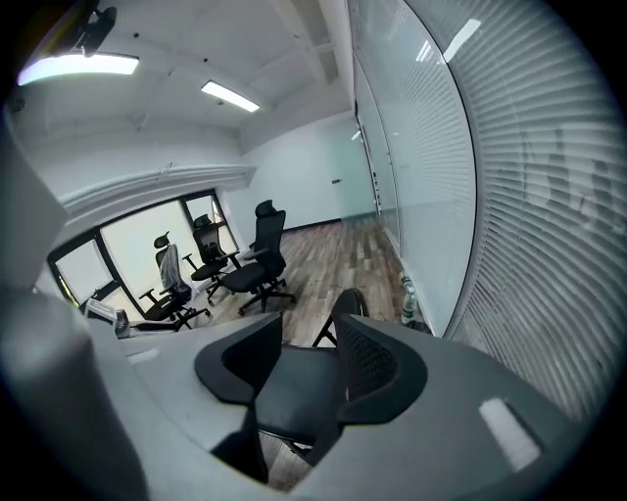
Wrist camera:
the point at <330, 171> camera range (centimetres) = 302.4
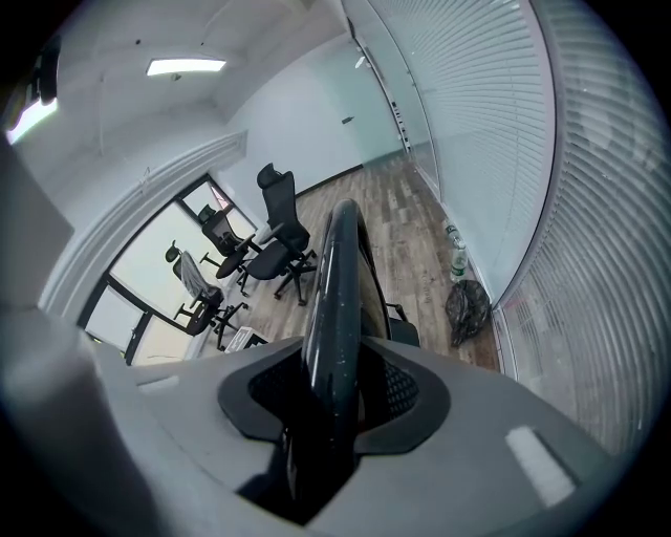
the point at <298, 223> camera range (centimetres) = 129.2
